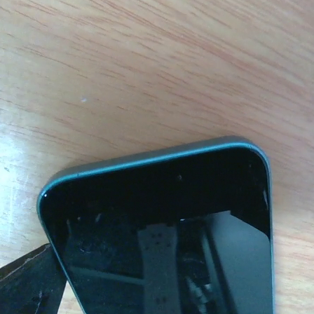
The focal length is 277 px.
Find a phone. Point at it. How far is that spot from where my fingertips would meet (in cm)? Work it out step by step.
Where the fingertips would meet: pixel (192, 258), depth ≈ 9.5 cm
Phone: pixel (171, 219), depth ≈ 8.9 cm
Forward = object depth - fingertip depth = 8.9 - 9.5 = -0.6 cm
Right of the fingertips ≈ -0.7 cm
Down from the fingertips ≈ -1.5 cm
Total distance = sqrt(forward^2 + right^2 + down^2) = sqrt((-0.6)^2 + (-0.7)^2 + (-1.5)^2) = 1.8 cm
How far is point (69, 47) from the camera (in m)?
0.074
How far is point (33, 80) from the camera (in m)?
0.075
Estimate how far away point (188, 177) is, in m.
0.085
